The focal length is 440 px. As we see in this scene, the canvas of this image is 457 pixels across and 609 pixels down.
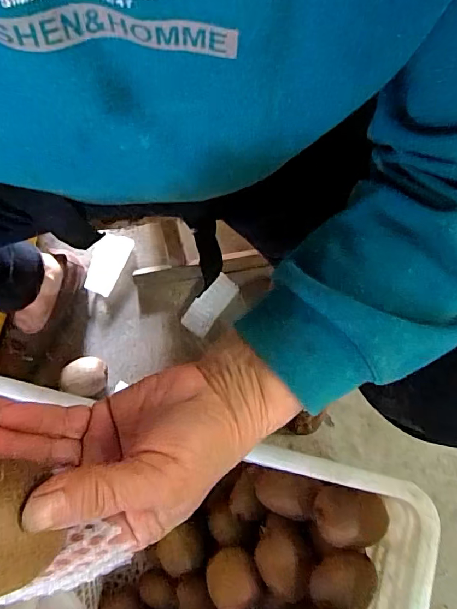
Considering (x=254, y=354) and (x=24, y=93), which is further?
(x=254, y=354)

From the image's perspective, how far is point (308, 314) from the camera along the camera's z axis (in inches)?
9.25

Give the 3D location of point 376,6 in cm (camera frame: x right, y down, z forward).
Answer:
(5.5, -11.0, 16.7)

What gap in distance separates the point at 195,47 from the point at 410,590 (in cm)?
39.4

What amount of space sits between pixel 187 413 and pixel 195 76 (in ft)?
0.507

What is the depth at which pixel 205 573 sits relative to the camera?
1.559ft

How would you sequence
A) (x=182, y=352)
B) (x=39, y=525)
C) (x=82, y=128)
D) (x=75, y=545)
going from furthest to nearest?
(x=182, y=352)
(x=82, y=128)
(x=75, y=545)
(x=39, y=525)

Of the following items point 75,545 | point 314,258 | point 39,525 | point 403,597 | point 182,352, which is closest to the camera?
point 39,525

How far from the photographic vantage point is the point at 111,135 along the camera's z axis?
0.733 ft

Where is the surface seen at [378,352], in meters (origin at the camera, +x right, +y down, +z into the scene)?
(0.079, 0.026, 0.232)

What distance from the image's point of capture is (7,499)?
0.548ft

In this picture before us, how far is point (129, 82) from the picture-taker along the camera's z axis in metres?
0.197

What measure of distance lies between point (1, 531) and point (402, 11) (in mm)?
247

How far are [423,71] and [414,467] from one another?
0.555 m

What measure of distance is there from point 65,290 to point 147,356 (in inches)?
5.95

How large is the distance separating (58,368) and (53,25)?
55.5 centimetres

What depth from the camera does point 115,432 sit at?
245mm

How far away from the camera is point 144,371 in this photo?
0.638 m

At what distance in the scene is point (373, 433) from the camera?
616mm

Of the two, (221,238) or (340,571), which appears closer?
(340,571)

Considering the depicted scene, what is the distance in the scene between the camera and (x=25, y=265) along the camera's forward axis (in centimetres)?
53.9

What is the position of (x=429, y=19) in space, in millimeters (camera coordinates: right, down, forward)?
(75, -106, 168)
